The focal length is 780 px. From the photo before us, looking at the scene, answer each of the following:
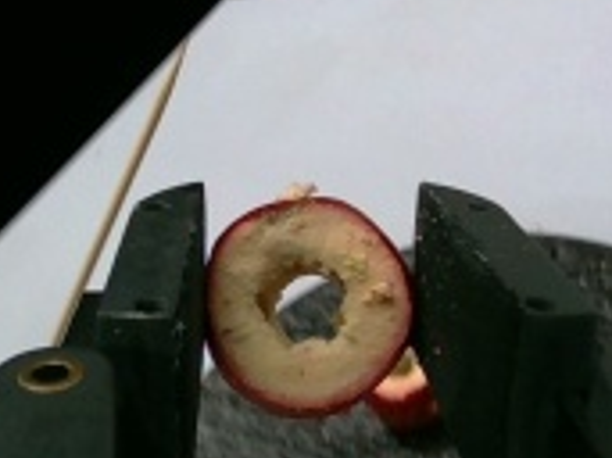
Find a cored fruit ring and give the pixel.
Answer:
[309, 305]

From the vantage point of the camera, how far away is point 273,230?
0.355 ft

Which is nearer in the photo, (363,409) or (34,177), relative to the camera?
(363,409)

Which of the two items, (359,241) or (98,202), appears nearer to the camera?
(359,241)

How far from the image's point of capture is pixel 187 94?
0.545 m

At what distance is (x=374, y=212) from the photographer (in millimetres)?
343

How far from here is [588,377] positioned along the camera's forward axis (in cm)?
7.6

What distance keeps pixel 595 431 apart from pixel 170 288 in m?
0.042

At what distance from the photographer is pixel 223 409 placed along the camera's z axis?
0.278 metres

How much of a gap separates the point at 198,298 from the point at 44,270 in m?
0.412

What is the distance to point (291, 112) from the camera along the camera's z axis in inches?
17.49

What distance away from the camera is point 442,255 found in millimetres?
97

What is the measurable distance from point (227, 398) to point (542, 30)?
0.226m

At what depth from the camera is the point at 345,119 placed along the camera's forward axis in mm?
409

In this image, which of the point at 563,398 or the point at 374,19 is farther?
the point at 374,19

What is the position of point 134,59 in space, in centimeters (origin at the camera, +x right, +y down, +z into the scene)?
(-34.3, -33.7, 151.0)

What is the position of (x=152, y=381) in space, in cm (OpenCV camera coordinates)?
(-1.5, 1.5, 7.5)

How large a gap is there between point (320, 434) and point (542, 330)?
0.194 metres
